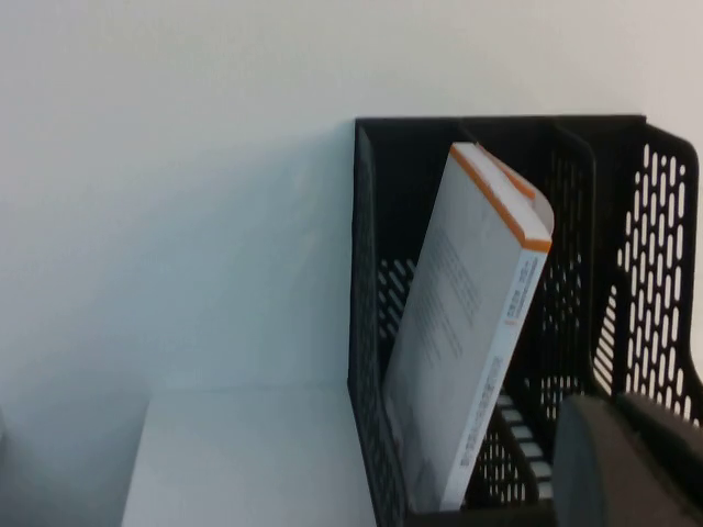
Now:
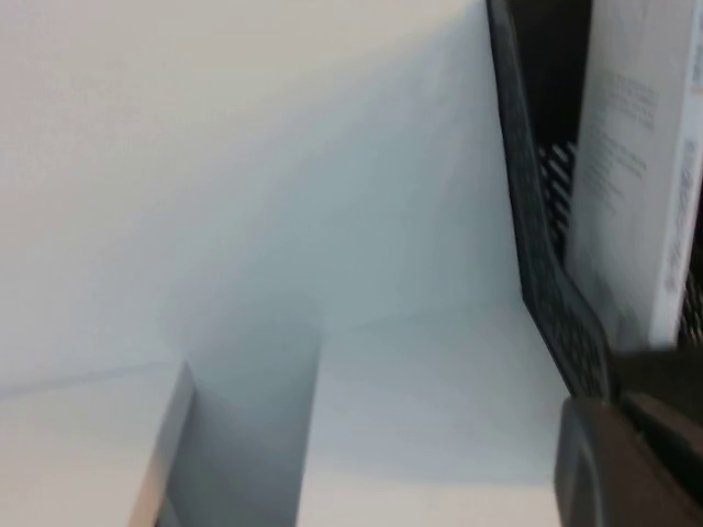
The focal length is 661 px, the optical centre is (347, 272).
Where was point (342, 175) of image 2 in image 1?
[193, 254]
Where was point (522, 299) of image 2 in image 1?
[347, 388]
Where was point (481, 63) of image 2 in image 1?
[343, 178]
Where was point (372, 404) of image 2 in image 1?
[189, 491]
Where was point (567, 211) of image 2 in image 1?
[398, 318]
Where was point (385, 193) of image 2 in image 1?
[234, 277]
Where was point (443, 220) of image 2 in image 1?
[286, 307]
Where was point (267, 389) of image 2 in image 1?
[82, 443]
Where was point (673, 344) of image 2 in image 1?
[459, 509]
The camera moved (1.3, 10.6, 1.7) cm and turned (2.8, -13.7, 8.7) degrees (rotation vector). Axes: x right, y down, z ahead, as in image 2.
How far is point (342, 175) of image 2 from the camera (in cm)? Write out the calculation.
In image 1: (193, 254)
Lens distortion: small
Corrected for the turn = (193, 254) rotated by (-2.8, 13.7, -8.7) degrees = (355, 297)
Shift in y = 297 − 175 = 122 px
Pixels from centre = 297 − 272 = 25 px
Depth = (focal length × move down − pixels from centre × move ahead) ÷ shift = (661 × 10.6 − 25 × 1.7) ÷ 122 = (7006.6 − 42.5) ÷ 122 = 6964.1 ÷ 122 = 57.1 cm
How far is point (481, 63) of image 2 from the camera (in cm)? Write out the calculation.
In image 1: (343, 178)
Lens distortion: small
Corrected for the turn = (343, 178) rotated by (-2.8, 13.7, -8.7) degrees = (491, 198)
Shift in y = 198 − 63 = 135 px
Pixels from centre = 198 − 272 = -74 px
Depth = (focal length × move down − pixels from centre × move ahead) ÷ shift = (661 × 10.6 − (-74) × 1.7) ÷ 135 = (7006.6 − (-125.8)) ÷ 135 = 7132.4 ÷ 135 = 52.8 cm
